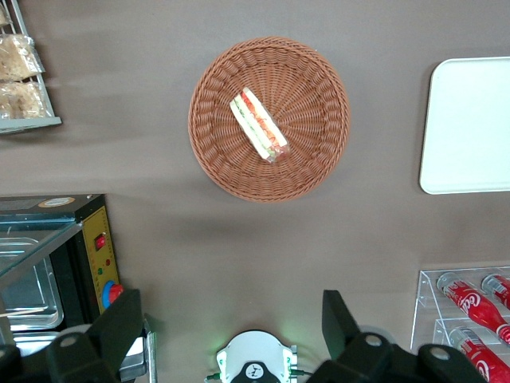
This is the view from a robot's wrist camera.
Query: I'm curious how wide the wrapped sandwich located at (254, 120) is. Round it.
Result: Maybe 0.05 m.
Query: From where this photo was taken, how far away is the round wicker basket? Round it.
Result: The depth is 0.59 m.
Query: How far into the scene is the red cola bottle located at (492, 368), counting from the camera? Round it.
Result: About 0.56 m from the camera.
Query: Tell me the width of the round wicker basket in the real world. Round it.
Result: Close to 0.29 m.
